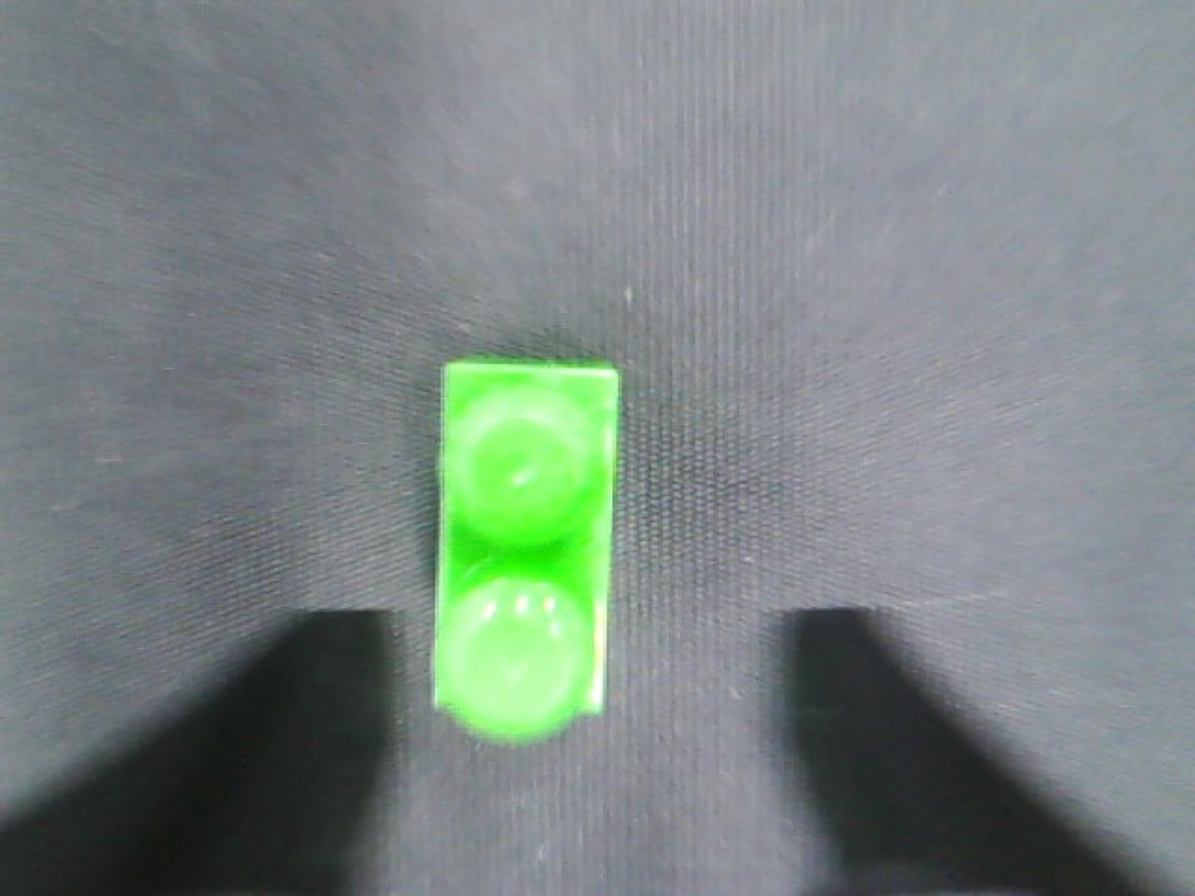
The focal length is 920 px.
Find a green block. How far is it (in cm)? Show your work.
Pixel: (529, 447)
Endpoints: (519, 740), (531, 363)
Size in pixels = sqrt((531 - 519)^2 + (740 - 363)^2) = 377 px
Actual size: about 6.5 cm
Distance = focal length * actual size / size in pixels = 920 * 6.5 / 377 = 15.9 cm
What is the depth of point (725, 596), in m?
0.203
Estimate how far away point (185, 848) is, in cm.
6.7
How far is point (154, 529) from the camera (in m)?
0.202
